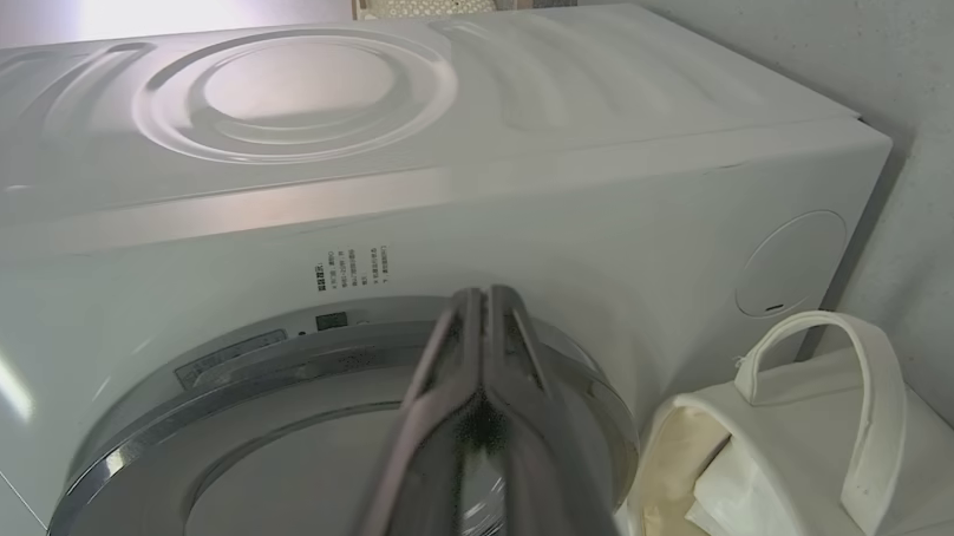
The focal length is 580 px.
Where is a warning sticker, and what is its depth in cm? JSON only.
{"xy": [350, 267], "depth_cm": 33.4}
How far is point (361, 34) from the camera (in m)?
0.584
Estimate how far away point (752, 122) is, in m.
0.432
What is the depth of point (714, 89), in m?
0.484
